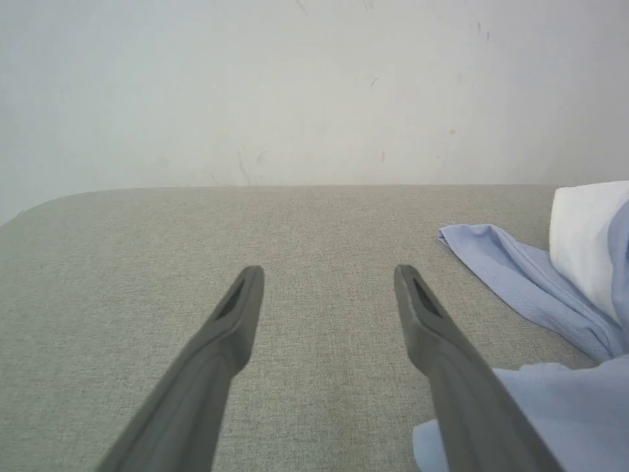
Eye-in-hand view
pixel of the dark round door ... Not in frame
viewer distance to the pale wall located at (317,86) ... 551 millimeters
sensor-to-spot at (311,252) distance ... 300 millimeters
